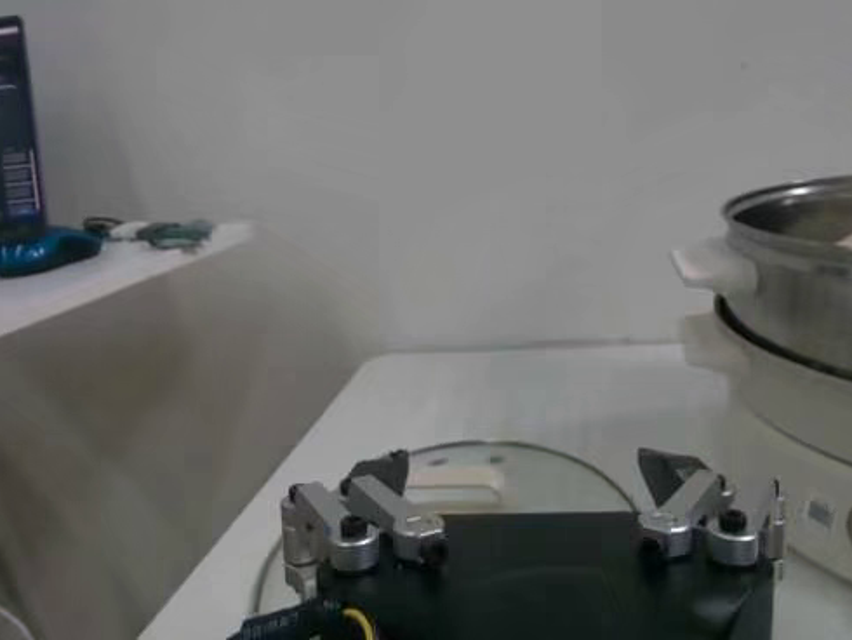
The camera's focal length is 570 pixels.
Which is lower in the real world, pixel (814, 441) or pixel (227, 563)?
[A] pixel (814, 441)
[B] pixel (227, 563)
[B]
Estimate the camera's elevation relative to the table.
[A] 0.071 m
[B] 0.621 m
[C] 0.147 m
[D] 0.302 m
[D]
